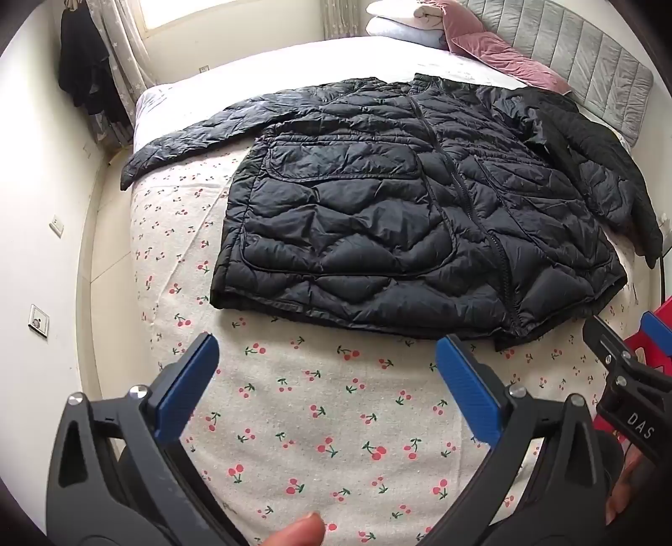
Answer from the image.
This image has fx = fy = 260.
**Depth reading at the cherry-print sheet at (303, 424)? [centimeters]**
17.5

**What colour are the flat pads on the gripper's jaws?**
The pads on the gripper's jaws are blue.

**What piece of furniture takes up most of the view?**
A bed

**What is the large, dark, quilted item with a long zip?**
It is a black puffer jacket.

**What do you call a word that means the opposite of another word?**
An antonym

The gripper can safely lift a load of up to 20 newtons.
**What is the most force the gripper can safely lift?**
20 newtons

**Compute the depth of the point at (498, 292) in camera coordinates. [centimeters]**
20.9

